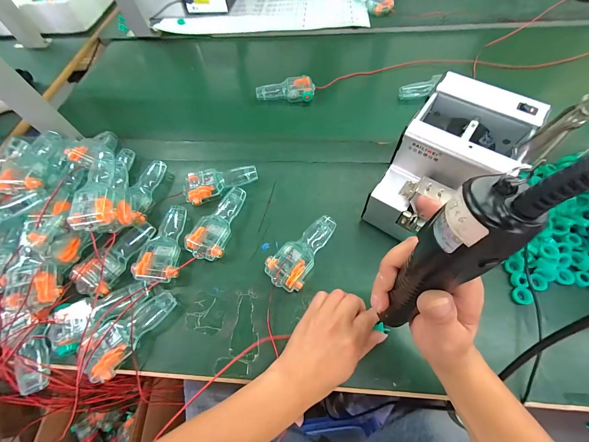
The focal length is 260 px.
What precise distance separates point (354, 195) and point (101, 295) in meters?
0.402

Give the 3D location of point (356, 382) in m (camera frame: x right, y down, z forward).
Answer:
(0.075, 0.194, 0.316)

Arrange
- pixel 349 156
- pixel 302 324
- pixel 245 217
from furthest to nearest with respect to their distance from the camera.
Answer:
pixel 349 156 → pixel 245 217 → pixel 302 324

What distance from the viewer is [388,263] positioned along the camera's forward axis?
228mm

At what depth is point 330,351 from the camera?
0.914ft

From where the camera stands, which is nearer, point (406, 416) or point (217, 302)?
point (217, 302)

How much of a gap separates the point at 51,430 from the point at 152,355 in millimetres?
705

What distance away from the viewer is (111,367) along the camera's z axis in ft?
1.064

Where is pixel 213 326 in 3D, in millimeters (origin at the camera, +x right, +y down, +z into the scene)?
(-110, 143, 356)

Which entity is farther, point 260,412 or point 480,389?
point 260,412

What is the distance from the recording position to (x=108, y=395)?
0.467m

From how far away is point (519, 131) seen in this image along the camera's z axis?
1.028 ft

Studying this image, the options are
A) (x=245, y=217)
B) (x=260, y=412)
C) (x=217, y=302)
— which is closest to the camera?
(x=260, y=412)

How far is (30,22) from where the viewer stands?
27.33 inches

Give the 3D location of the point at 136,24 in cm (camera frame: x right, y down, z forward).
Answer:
(-42.1, -52.2, 69.8)

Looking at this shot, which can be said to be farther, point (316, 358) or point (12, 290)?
point (12, 290)

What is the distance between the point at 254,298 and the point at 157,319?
0.132 meters

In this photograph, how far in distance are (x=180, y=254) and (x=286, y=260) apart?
0.166 meters

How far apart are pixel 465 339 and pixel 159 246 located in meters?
0.385

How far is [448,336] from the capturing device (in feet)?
0.630

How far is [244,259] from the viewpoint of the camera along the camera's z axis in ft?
1.316

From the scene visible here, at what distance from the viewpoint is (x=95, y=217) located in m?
0.357

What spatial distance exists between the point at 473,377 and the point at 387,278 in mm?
112
